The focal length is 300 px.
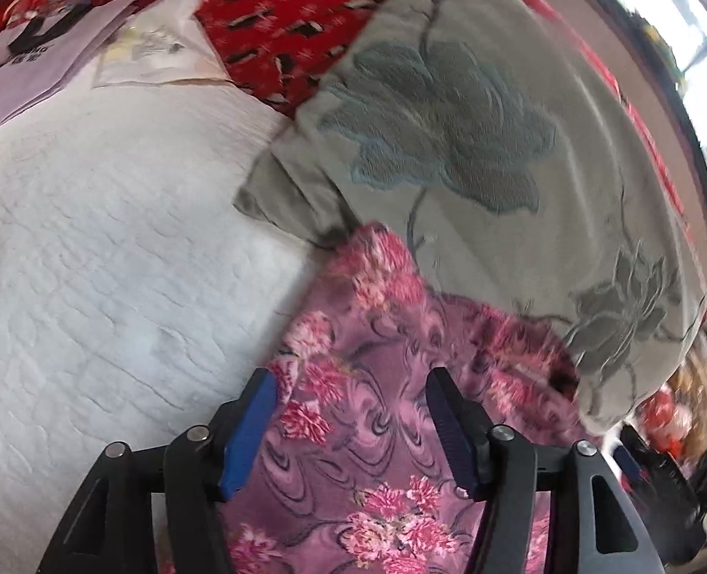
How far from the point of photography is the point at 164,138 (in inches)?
7.06

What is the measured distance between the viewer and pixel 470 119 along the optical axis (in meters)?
0.17

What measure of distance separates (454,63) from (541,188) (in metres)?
0.10

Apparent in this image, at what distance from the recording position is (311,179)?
0.587 feet

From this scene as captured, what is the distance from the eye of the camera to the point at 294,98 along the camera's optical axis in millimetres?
293

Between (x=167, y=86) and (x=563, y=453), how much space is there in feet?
1.23

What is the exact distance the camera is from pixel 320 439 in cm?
12.7

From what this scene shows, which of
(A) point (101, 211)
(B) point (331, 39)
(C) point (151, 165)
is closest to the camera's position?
(A) point (101, 211)

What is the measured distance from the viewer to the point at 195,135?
0.20 metres

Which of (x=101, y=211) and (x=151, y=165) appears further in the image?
(x=151, y=165)

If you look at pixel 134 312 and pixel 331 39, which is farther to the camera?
pixel 331 39

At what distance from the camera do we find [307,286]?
0.600 feet

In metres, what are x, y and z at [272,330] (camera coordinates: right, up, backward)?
(-0.043, -0.023, -0.157)

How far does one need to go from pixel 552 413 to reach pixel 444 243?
0.19 meters

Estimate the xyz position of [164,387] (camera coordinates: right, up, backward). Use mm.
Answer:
(-85, -45, -112)

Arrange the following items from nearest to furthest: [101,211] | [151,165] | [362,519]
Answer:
[362,519] < [101,211] < [151,165]

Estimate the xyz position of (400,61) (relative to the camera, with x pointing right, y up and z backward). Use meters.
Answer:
(0.031, 0.150, -0.161)

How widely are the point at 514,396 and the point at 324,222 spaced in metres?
0.19

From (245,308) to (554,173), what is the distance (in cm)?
22.3

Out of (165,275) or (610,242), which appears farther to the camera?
(610,242)

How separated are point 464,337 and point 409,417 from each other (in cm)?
6.5

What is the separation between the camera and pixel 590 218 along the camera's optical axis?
186 mm

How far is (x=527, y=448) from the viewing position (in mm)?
61
